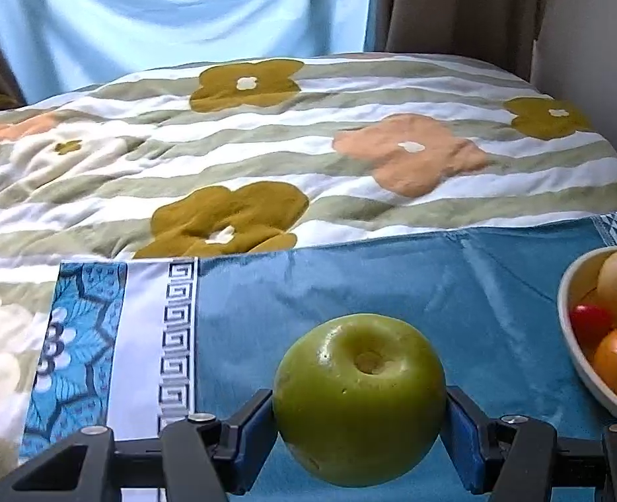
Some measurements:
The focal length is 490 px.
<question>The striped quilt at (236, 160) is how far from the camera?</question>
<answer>~0.897 m</answer>
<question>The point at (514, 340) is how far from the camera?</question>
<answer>~0.341 m</answer>
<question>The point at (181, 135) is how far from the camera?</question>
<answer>~0.998 m</answer>
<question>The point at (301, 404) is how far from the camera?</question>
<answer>~0.122 m</answer>
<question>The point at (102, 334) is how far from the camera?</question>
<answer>~0.356 m</answer>
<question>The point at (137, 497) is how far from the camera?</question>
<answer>~0.255 m</answer>
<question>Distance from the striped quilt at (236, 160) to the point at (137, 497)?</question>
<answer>~0.713 m</answer>
